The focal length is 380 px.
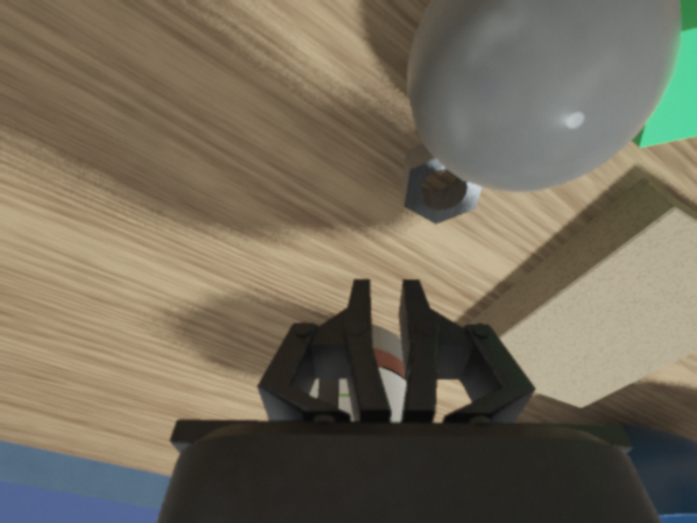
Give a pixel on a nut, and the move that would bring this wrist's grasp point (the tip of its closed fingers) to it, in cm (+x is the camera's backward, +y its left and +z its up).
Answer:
(434,199), offset (-0.9, -2.0, 3.6)

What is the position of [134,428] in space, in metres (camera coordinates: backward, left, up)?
(-0.299, 0.170, -0.132)

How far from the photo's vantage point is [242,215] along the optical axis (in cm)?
15.7

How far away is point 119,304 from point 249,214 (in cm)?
9.8

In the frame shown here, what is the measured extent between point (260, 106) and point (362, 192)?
0.048 meters

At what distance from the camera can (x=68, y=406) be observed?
27.6 centimetres

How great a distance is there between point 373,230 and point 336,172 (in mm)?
32

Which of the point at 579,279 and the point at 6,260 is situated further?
the point at 6,260

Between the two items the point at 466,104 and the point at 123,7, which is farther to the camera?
the point at 123,7

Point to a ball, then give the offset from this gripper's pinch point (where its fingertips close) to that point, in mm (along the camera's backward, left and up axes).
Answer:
[538,85], offset (64, -21, 45)

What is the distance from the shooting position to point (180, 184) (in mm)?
147

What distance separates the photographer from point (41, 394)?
26.4cm

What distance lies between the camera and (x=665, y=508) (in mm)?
194

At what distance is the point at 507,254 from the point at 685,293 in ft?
0.229

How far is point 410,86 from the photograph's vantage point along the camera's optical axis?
90 millimetres

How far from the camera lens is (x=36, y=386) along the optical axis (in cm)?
25.7

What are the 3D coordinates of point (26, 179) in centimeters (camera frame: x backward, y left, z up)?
(-14.7, 12.6, 3.2)

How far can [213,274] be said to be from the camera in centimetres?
18.0

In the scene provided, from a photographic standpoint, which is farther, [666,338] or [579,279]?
[666,338]

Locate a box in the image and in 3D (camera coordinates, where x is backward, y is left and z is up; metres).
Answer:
(606, 300), at (-0.157, -0.107, -0.016)
